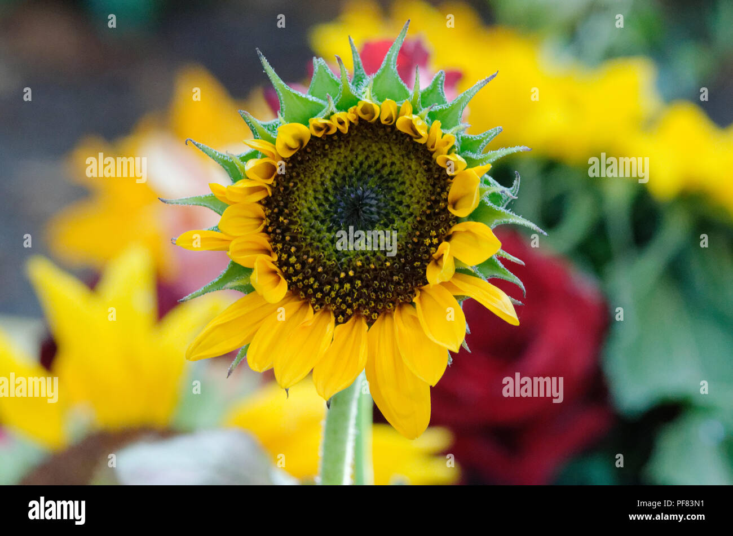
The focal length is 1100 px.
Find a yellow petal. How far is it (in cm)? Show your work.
Pixel: (395, 381)
Endpoints: (374, 321), (415, 437)
Size in pixels = sqrt((415 - 374)^2 + (437 - 321)^2) = 123 px
True size ≈ 3.3 cm
Depth = focal length * true size / size in pixels = 1100 * 3.3 / 123 = 29.5 cm
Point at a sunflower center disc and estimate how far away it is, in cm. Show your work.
Pixel: (351, 207)
Endpoints: (316, 310), (398, 131)
Size in pixels = sqrt((398 - 316)^2 + (310 - 131)^2) = 197 px
True size ≈ 5.7 cm
Depth = focal length * true size / size in pixels = 1100 * 5.7 / 197 = 31.8 cm
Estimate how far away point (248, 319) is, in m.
0.305
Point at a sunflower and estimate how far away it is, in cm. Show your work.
Pixel: (367, 200)
Endpoints: (326, 399), (405, 24)
Size in pixels = sqrt((405 - 326)^2 + (399 - 24)^2) = 383 px
True size ≈ 10.6 cm
Depth = focal length * true size / size in pixels = 1100 * 10.6 / 383 = 30.4 cm
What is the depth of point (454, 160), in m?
0.290
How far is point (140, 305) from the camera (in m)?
0.498
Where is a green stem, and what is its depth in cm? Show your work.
Pixel: (363, 436)
Endpoints: (363, 373), (363, 484)
Size in pixels = 484 - 373 = 111 px
True size ≈ 3.6 cm
Depth = focal length * true size / size in pixels = 1100 * 3.6 / 111 = 35.7 cm
